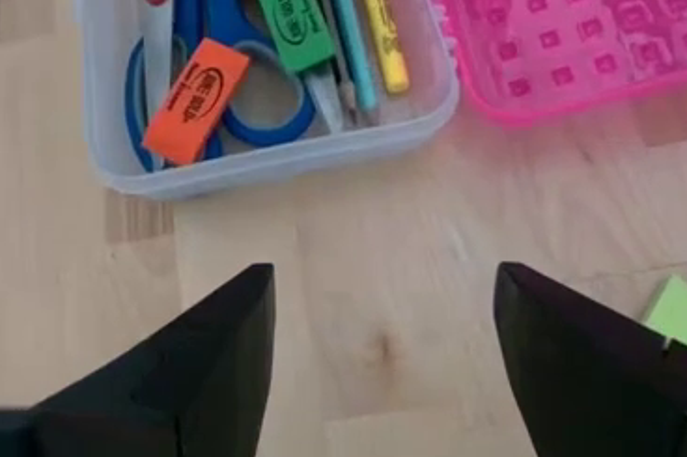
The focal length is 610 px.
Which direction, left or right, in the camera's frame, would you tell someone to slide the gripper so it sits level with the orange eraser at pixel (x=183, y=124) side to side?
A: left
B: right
A: left

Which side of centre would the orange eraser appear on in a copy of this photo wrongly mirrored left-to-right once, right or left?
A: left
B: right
B: right

